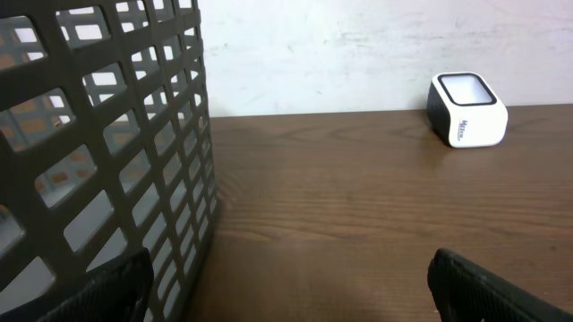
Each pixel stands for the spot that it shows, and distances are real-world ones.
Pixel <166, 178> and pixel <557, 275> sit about 0.349 meters from each other.
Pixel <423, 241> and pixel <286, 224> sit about 0.149 meters from each other.
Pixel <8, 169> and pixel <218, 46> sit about 0.523 meters from each other.
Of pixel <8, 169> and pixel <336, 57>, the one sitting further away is pixel <336, 57>.
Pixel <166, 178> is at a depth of 0.188 meters.
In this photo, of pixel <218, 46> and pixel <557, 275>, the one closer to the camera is pixel <557, 275>.
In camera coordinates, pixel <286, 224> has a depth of 0.341 meters.
